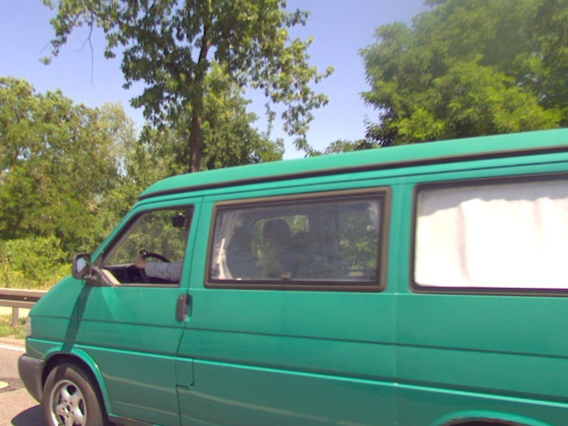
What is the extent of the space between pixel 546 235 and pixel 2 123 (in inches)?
1273

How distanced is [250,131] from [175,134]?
324 cm

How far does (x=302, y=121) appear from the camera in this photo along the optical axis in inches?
335

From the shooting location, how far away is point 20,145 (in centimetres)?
2967

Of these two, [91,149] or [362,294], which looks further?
[91,149]

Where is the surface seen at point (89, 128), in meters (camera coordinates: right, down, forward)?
(-12.81, -5.47, 38.46)

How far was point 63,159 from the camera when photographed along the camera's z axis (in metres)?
31.9

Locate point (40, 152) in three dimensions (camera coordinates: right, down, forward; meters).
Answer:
(-12.91, -3.18, 30.60)

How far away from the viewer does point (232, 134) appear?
84.1ft

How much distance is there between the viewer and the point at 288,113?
8339mm

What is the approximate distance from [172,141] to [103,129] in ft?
38.5

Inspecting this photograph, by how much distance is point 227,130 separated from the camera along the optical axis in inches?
990

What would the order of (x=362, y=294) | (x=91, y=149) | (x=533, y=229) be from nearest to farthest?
1. (x=533, y=229)
2. (x=362, y=294)
3. (x=91, y=149)

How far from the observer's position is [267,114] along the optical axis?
8.37 metres

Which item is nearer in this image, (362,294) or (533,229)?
(533,229)

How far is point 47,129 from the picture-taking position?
3079 cm

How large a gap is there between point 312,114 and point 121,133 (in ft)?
97.6

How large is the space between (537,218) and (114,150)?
3544 centimetres

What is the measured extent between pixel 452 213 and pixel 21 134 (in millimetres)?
30671

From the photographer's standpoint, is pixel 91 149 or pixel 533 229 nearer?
pixel 533 229

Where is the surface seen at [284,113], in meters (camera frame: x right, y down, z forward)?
(-0.02, -1.31, 8.29)

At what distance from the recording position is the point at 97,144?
31785 mm

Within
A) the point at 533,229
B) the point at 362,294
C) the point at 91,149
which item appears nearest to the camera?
the point at 533,229
